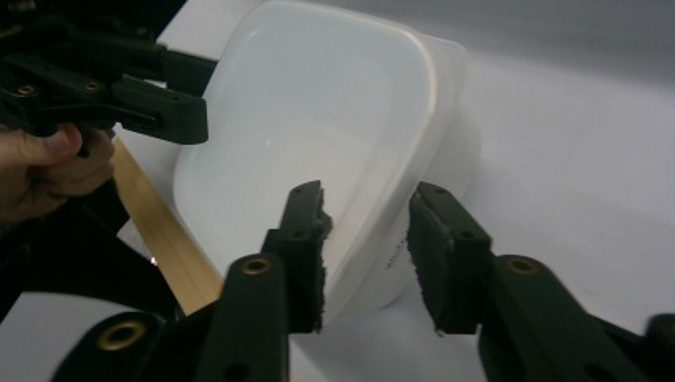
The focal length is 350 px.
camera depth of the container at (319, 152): 12 centimetres
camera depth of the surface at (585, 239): 14 centimetres
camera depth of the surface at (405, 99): 10 centimetres
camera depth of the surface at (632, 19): 16 centimetres
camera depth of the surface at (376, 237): 10 centimetres
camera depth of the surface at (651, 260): 12 centimetres
